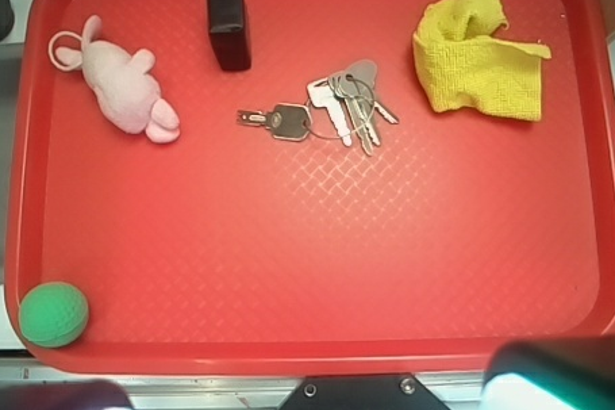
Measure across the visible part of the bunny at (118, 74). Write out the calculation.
Actual size: about 9.3 cm
Edge pixels: (80, 36), (179, 135)
Apparent size = sqrt((179 - 80)^2 + (135 - 36)^2) = 140 px
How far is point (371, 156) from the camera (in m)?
0.295
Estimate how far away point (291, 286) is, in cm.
28.5
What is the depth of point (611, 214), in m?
0.285
